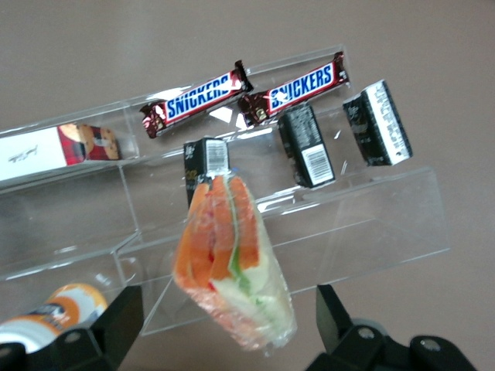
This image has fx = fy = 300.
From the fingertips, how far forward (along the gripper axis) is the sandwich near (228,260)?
0.007 m

